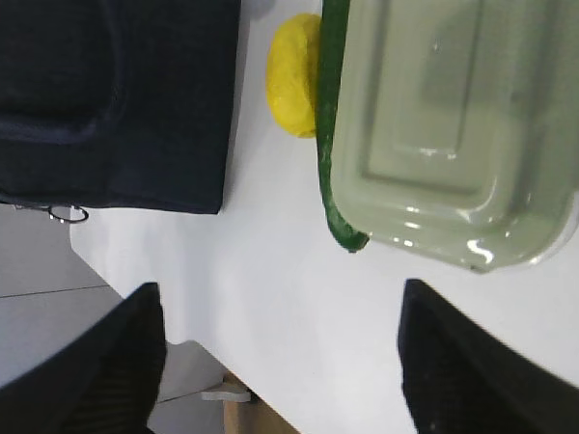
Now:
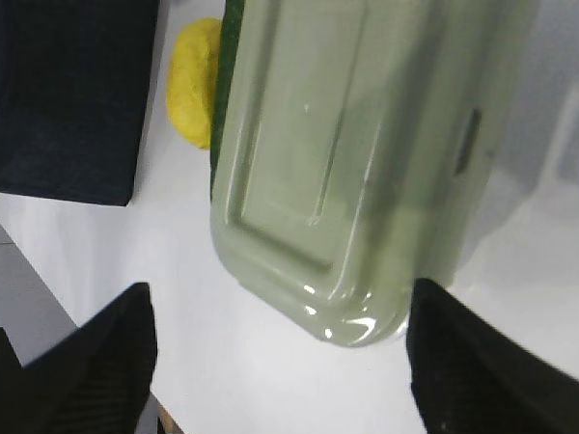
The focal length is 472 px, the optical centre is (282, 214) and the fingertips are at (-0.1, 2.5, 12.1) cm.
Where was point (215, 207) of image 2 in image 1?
[337, 170]
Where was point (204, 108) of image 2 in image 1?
[305, 93]
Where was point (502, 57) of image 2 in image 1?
out of view
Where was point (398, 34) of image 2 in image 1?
out of view
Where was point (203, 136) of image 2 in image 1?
[303, 122]
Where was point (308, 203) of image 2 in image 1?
[445, 137]
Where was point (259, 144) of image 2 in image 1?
[382, 98]
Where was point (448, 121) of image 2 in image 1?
out of view
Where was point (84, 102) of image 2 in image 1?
[181, 113]
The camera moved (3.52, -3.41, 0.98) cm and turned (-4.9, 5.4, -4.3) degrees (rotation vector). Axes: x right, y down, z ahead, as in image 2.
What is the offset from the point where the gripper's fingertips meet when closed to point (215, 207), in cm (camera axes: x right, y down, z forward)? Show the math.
Same point in image 1: (337, 170)
Lens distortion: small
With the camera's turn undone = (337, 170) rotated by (4.9, -5.4, 4.3) degrees = (297, 132)
Disparity in x = 297 − 215 = 82 px
Pixels from centre = 297 − 282 = 15 px
Depth = (focal length × move right − pixels from centre × move ahead) / disparity = (472 × 3.52 − 15 × 0.98) / 82 = (1661.44 − 14.7) / 82 = 1646.74 / 82 = 20.1 cm
Right of the camera = (x − centre x) × depth / focal length = (215 − 282) × 20.1 / 472 = -2.9 cm
Down from the camera = (y − centre y) × depth / focal length = (207 − 214) × 20.1 / 472 = -0.3 cm
From the fingertips = (right, down, depth) − fingertips = (-2.9, -0.3, 20.1) − (-0.1, 2.5, 12.1) = (-2.8, -2.8, 8.0) cm
If I closed now, would that point be between the fingertips? no
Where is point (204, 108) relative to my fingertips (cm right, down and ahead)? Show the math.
Same point in image 1: (305, 93)
Lens distortion: small
With the camera's turn undone = (305, 93) rotated by (4.9, -5.4, 4.3) degrees = (271, 50)
Disparity in x = 271 − 204 = 67 px
Pixels from centre = 271 − 282 = -11 px
Depth = (focal length × move right − pixels from centre × move ahead) / disparity = (472 × 3.52 − (-11) × 0.98) / 67 = (1661.44 − (-10.78)) / 67 = 1672.22 / 67 = 25.0 cm
Right of the camera = (x − centre x) × depth / focal length = (204 − 282) × 25.0 / 472 = -4.1 cm
Down from the camera = (y − centre y) × depth / focal length = (108 − 214) × 25.0 / 472 = -5.6 cm
From the fingertips = (right, down, depth) − fingertips = (-4.1, -5.6, 25.0) − (-0.1, 2.5, 12.1) = (-4.0, -8.1, 12.9) cm
If I closed now, would that point be between the fingertips? no
